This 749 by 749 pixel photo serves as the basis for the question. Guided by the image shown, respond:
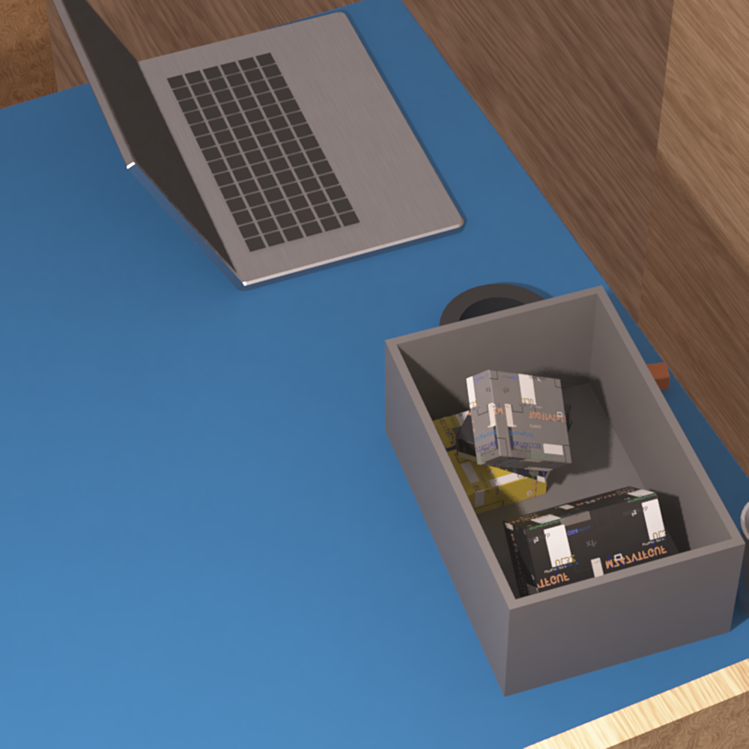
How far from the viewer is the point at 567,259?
2.308 m

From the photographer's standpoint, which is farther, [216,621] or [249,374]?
[249,374]

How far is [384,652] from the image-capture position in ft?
6.586

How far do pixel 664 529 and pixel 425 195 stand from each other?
50.3 cm

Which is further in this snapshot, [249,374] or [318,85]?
[318,85]

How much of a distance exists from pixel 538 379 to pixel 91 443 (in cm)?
41.1

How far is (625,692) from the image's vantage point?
198.0cm

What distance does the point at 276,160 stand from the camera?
7.814 ft

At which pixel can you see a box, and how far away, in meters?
[585,539], 1.978 meters

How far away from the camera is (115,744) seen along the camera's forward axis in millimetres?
1950

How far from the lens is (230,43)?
2499 mm

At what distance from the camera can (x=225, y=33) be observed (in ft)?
12.566

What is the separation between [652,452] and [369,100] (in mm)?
557

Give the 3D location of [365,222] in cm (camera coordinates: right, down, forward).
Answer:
(-0.8, -14.5, 232.5)

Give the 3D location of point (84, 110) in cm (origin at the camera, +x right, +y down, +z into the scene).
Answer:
(-29.3, -26.6, 245.1)

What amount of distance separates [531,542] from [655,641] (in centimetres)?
13.5

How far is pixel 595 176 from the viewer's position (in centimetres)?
361.0
